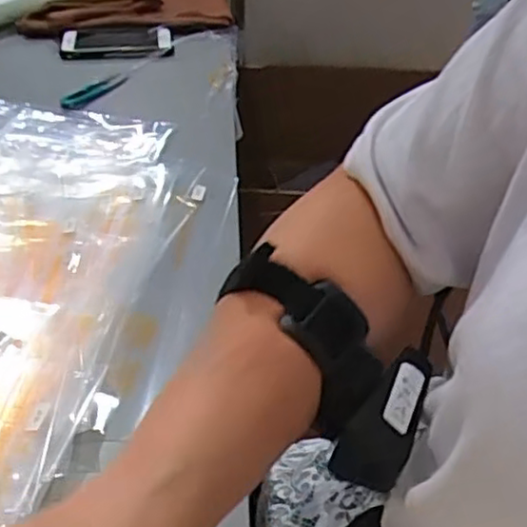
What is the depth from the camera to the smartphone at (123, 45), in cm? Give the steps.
Edge pixels: (59, 46), (172, 41)
Physical size across the line of sight ~ 14.4 cm
Size in the image = sqrt((172 - 59)**2 + (46 - 41)**2) = 113 px
Focal length ~ 680 px
Distance = focal length * physical size / size in the image = 680 * 14.4 / 113 = 86.7 cm
